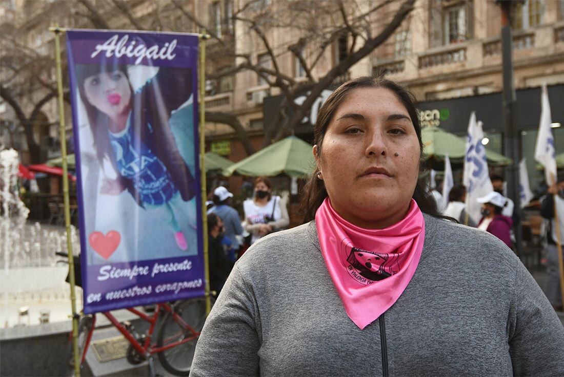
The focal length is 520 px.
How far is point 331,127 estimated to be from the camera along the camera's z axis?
1589 mm

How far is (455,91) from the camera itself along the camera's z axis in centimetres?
1598

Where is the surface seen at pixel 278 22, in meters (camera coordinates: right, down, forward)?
(-0.10, -4.10, 12.80)

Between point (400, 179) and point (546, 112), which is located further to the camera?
point (546, 112)

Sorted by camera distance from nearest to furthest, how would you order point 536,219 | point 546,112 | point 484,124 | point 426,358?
point 426,358 → point 546,112 → point 536,219 → point 484,124

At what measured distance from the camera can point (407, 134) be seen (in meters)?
1.55

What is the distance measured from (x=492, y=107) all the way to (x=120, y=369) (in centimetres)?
1290

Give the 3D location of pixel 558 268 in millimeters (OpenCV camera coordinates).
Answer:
(3775, 1095, 7062)

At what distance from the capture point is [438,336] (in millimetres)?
1324

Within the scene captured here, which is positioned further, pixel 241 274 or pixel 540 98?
pixel 540 98

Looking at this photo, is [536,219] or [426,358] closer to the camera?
[426,358]

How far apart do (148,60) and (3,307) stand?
16.6ft

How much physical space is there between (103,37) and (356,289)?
339cm

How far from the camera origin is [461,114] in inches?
602

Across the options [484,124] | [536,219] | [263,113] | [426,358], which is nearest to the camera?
[426,358]

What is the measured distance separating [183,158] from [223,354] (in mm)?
3156

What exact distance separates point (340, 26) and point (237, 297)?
11.8 m

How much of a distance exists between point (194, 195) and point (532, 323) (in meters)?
3.41

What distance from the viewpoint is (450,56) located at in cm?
1622

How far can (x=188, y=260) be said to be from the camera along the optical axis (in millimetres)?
4453

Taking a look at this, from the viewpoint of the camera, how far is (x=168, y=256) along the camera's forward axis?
4.35m

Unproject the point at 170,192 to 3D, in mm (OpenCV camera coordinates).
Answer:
(-939, 37, 4379)

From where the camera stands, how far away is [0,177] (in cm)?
1712
